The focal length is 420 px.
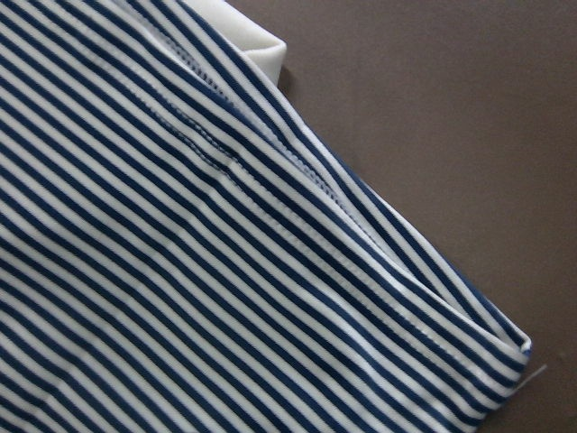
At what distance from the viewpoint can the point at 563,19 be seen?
16.2 cm

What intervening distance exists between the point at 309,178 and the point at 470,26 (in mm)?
88

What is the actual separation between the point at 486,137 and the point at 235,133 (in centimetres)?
9.5

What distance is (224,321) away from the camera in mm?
150

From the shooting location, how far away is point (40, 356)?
14.7 centimetres

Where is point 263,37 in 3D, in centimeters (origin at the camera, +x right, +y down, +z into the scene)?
(-1.0, -6.7, 15.7)

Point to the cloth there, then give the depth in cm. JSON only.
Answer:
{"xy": [181, 271], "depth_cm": 15.2}

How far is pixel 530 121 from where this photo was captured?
0.160 meters

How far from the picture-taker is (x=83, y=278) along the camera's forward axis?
15.2cm

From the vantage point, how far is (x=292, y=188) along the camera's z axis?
0.491 feet

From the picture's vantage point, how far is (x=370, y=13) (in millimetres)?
163

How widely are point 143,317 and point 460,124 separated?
139mm

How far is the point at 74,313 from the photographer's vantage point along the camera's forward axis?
0.150 metres

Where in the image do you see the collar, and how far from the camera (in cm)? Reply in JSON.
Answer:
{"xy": [244, 37], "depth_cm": 15.6}

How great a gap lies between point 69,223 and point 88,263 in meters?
0.016

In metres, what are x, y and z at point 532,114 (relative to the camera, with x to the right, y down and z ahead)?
(0.094, -0.039, 0.161)
